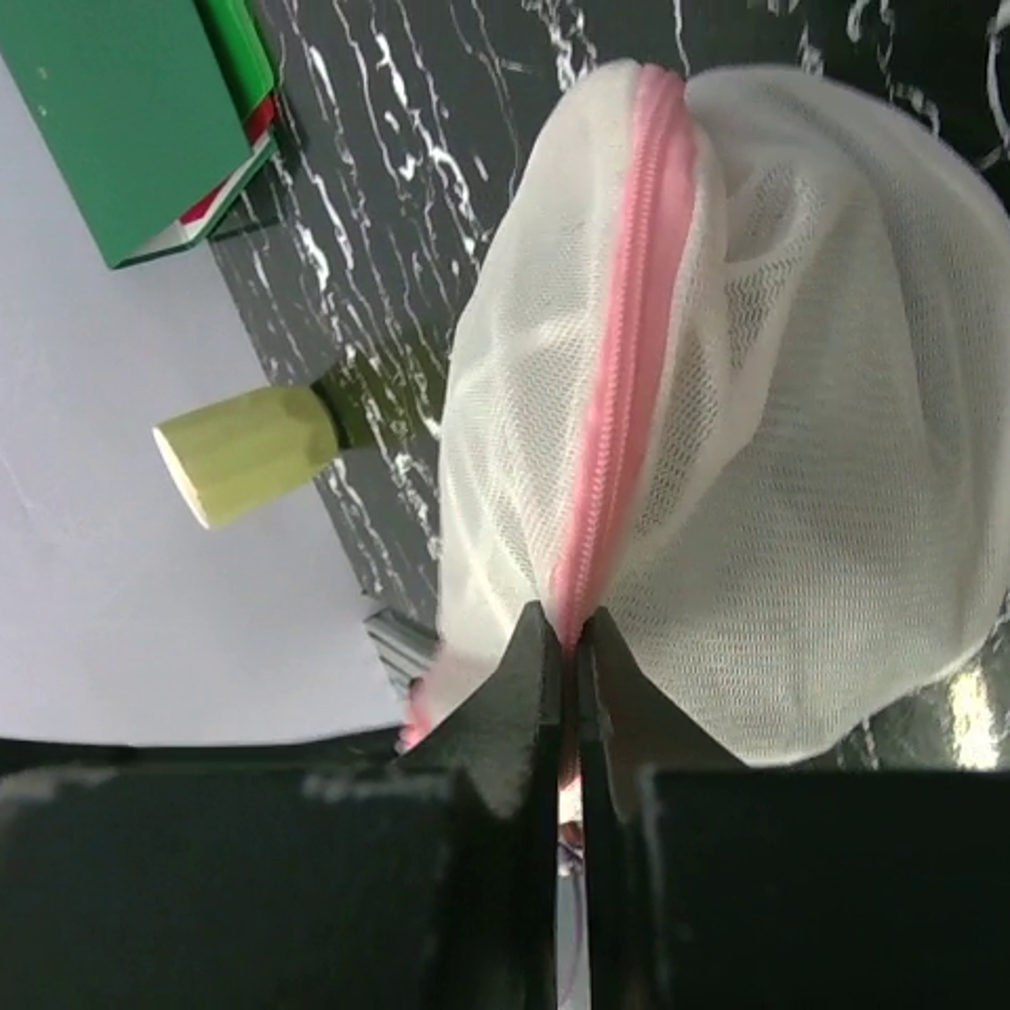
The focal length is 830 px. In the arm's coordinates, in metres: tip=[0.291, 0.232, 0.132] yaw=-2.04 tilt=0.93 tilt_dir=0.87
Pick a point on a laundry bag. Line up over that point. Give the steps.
Laundry bag: pixel (745, 400)
Going straight down, the gripper lands at: (955, 402)
Gap right in the picture ≈ 0.006 m, after correcting for the viewing angle (in raw pixels, the point is left of the landing spot)
Gap up in the picture ≈ 0.037 m
Picture right, in the arm's axes = (cos(yaw), sin(yaw)) = (cos(-2.04), sin(-2.04)) = (-0.452, -0.892)
Picture up, in the arm's axes = (-sin(yaw), cos(yaw)) = (0.892, -0.452)
Move = gap right × picture right + gap up × picture up = 0.006 × (-0.452, -0.892) + 0.037 × (0.892, -0.452) = (0.030, -0.022) m
Goal = tip + move = (0.291, 0.232) + (0.030, -0.022) = (0.321, 0.210) m
Distance to move = √(0.030² + (-0.022)²) = 0.037 m
Lined up to begin with (within 0.02 m)? 0.037 ≥ 0.02, so no
